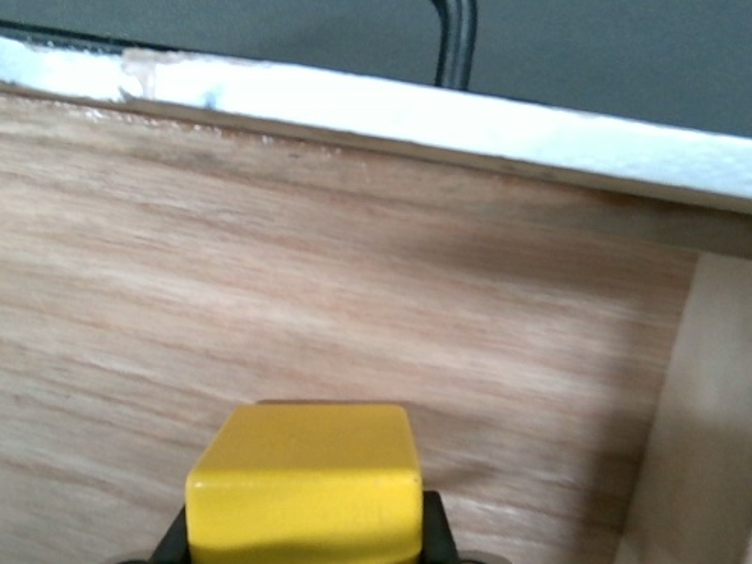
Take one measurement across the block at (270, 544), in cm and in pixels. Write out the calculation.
Real size ≈ 5.0 cm
Opposite edges: (189, 544), (421, 544)
Apparent size = 421 - 189 = 232 px
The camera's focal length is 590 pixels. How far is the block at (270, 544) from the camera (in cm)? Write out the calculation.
Distance from the camera = focal length * real size / apparent size = 590 * 5.0 / 232 = 12.7 cm
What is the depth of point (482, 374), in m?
0.170
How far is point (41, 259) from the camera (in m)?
0.171
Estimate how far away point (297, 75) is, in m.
0.094
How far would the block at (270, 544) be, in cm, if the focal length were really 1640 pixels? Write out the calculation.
Distance from the camera = focal length * real size / apparent size = 1640 * 5.0 / 232 = 35.3 cm
